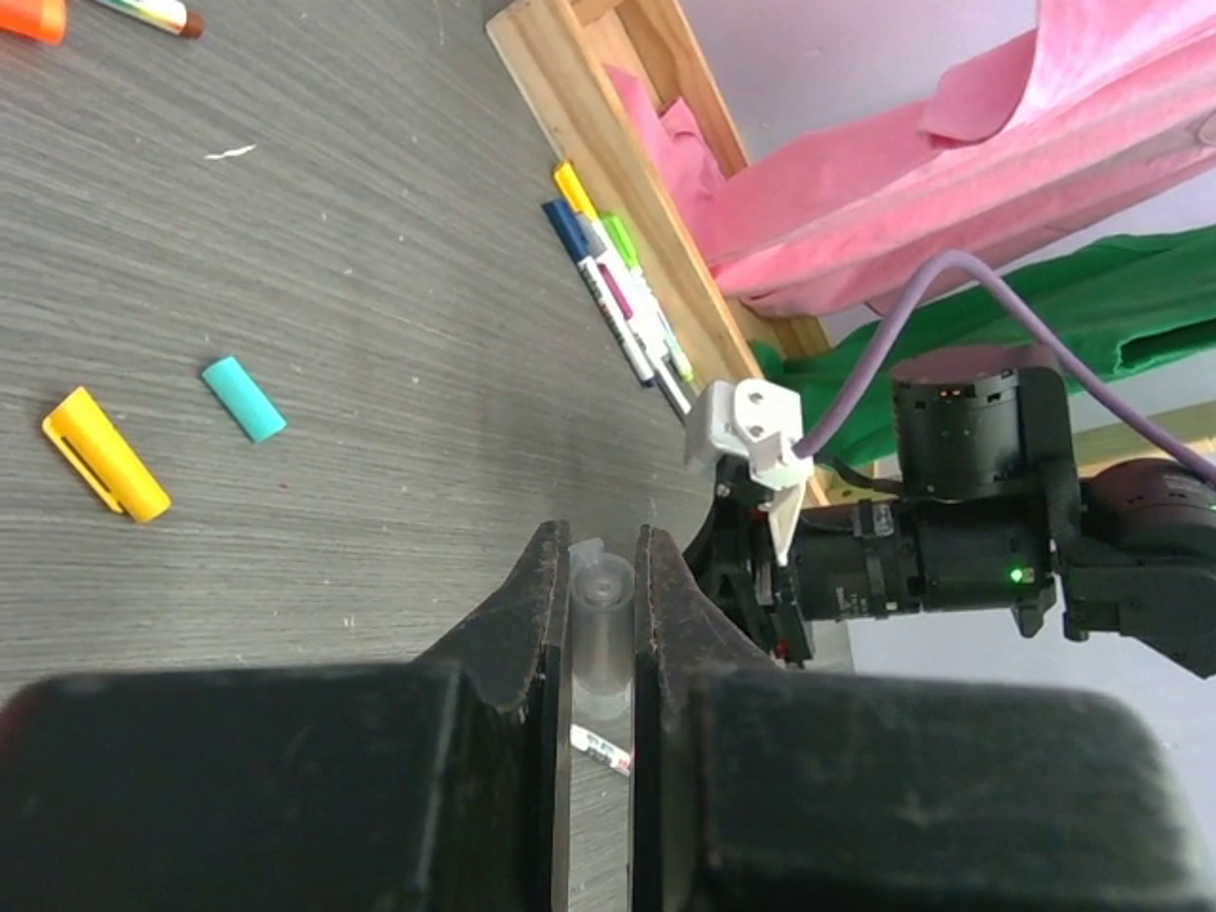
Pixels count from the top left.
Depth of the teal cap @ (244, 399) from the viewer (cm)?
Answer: 25
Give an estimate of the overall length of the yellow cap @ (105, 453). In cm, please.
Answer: 4
